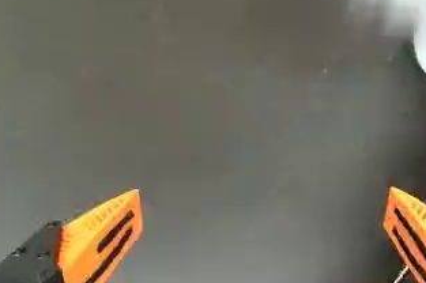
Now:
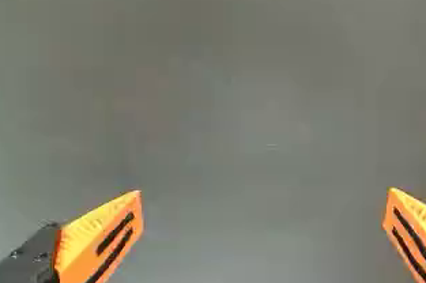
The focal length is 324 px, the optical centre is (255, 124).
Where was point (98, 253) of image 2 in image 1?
on the gripper
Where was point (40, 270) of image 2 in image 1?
on the gripper
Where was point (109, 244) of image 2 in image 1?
on the gripper
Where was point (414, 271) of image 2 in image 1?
on the gripper
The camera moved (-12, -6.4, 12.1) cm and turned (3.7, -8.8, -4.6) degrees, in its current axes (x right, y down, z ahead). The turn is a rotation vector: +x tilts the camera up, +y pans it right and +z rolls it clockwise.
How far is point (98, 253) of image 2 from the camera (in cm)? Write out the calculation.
Same point in image 1: it moves with the camera, so can't triangulate
Depth by eye ~ 14.3 cm
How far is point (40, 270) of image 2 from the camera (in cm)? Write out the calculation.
Same point in image 1: it moves with the camera, so can't triangulate
Depth by eye ~ 11.1 cm
